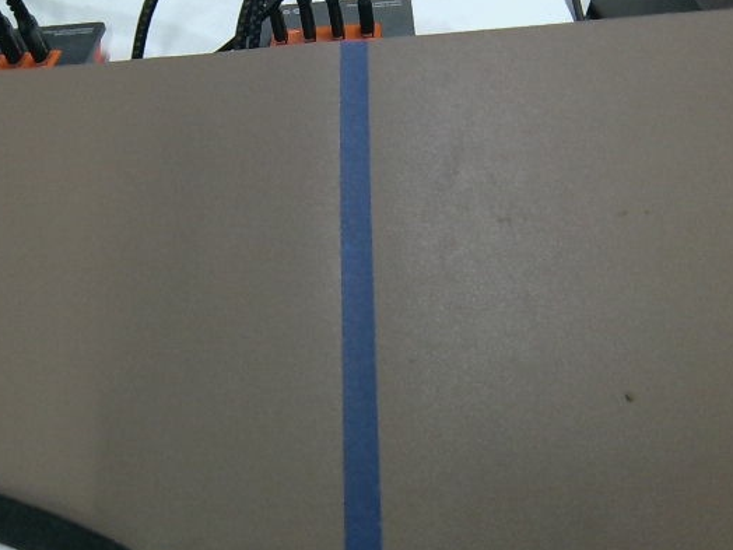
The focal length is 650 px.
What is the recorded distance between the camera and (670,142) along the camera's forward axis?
224mm

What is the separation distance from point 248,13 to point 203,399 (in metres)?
0.18

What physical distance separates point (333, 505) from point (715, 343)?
12.2 cm

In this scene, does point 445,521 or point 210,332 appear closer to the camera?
point 445,521

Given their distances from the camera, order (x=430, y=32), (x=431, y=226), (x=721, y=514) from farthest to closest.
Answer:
(x=430, y=32)
(x=431, y=226)
(x=721, y=514)

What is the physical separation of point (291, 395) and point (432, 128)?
106 mm

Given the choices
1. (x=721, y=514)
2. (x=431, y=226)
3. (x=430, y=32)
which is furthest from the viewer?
(x=430, y=32)

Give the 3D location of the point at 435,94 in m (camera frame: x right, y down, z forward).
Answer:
(0.025, -0.065, 0.236)

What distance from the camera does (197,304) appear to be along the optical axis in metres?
0.21

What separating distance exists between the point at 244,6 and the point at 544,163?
15.2 cm

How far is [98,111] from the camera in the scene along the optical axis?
24.0cm

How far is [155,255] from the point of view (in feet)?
0.70

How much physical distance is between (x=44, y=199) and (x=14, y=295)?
37 mm

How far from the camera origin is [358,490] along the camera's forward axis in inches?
7.16

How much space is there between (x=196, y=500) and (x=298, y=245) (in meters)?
0.09

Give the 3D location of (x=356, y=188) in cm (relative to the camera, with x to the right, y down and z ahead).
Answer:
(-0.4, -3.0, 22.2)

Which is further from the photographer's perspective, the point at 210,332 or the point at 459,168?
the point at 459,168

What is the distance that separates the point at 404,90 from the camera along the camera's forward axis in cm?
23.7

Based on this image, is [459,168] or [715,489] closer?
[715,489]

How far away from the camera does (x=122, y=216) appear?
0.726 feet

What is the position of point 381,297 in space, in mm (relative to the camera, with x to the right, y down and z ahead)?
(5, 7, 205)

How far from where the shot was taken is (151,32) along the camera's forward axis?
1.268 ft

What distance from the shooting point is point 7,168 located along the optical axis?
0.23m
